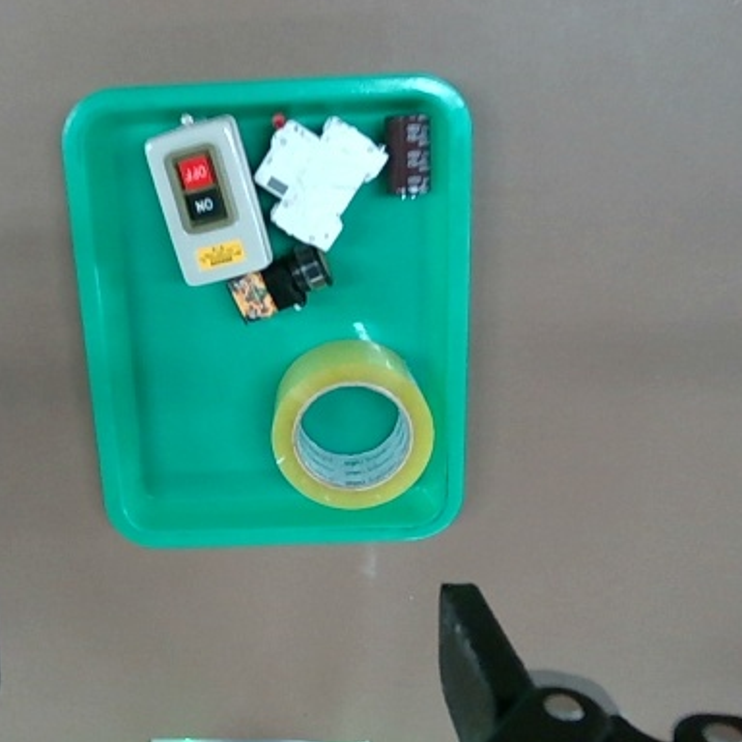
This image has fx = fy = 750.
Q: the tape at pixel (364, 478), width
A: 0.108 metres
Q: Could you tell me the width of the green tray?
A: 0.263 metres
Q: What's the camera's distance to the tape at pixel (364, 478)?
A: 0.535 metres
